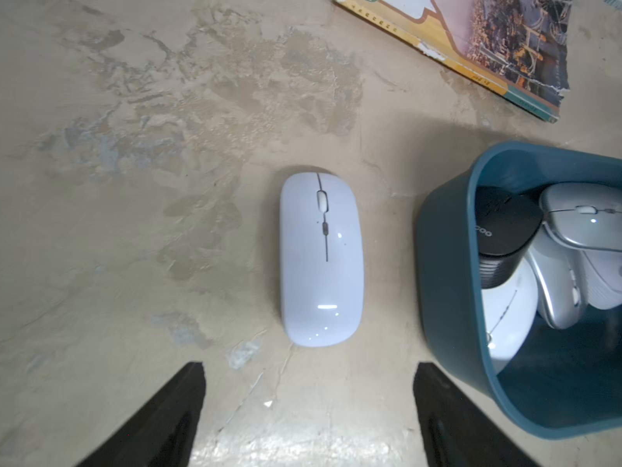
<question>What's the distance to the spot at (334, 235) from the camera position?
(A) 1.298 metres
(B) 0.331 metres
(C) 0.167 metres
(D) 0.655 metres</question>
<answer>(C)</answer>
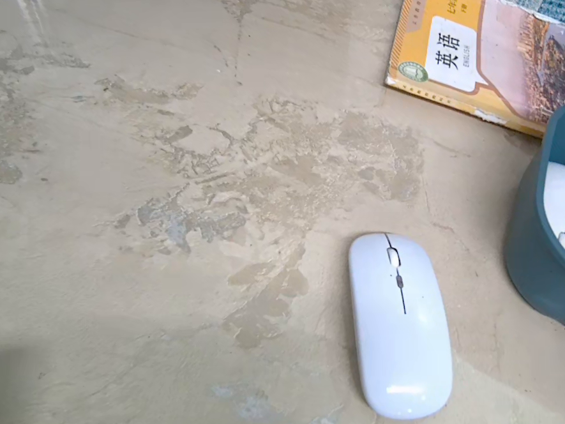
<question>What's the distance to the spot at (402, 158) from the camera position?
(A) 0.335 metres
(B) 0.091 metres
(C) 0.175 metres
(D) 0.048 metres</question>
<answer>(A)</answer>
